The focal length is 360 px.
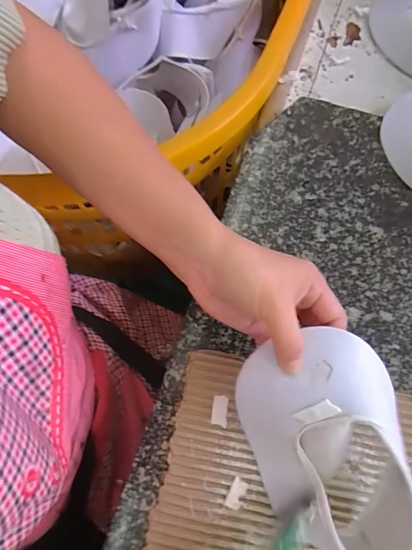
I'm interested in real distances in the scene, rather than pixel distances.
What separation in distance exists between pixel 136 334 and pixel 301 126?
0.282 meters

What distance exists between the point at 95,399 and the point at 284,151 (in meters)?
0.311

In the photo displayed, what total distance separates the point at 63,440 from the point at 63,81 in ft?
0.749

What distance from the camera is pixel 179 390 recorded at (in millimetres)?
301

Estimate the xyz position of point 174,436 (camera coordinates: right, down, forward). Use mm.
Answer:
(-25, 135, 281)

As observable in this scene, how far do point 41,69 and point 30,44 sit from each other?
0.63 inches

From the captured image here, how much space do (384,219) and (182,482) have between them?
0.302m

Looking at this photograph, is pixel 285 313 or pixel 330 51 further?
pixel 330 51

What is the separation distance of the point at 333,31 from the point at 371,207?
24.0cm

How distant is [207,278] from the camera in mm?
238

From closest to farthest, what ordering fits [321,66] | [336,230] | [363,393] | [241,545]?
[363,393] < [241,545] < [336,230] < [321,66]

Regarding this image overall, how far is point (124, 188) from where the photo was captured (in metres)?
0.260

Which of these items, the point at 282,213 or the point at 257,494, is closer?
the point at 257,494

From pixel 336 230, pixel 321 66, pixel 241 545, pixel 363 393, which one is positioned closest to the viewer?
pixel 363 393

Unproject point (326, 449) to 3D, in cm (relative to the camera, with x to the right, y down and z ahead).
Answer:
(8.5, 12.4, 22.4)

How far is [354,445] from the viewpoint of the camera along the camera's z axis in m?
0.257

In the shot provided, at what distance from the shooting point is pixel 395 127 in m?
0.383

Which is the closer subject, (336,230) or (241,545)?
(241,545)

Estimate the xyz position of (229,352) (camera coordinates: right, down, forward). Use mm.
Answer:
(22, 71, 307)

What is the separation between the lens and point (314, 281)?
0.239 meters

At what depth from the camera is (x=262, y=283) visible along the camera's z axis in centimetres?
21.7

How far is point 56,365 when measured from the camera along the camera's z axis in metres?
0.246

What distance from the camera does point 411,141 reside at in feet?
1.194
